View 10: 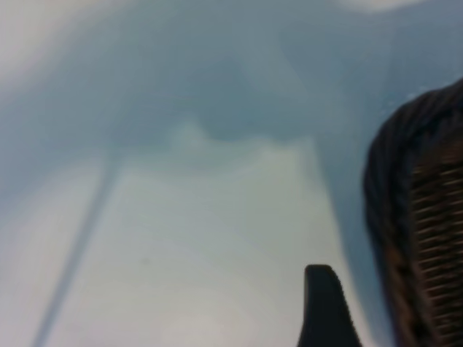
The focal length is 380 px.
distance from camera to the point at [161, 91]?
210 mm
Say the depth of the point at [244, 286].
219 mm
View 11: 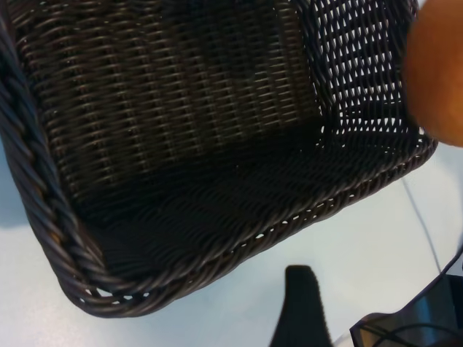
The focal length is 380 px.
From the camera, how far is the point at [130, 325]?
251 mm
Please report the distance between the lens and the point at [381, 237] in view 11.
407 mm
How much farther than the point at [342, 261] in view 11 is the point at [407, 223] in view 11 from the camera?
67 mm
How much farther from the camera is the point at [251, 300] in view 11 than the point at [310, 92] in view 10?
101 mm
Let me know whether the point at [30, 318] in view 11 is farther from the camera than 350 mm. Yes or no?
No
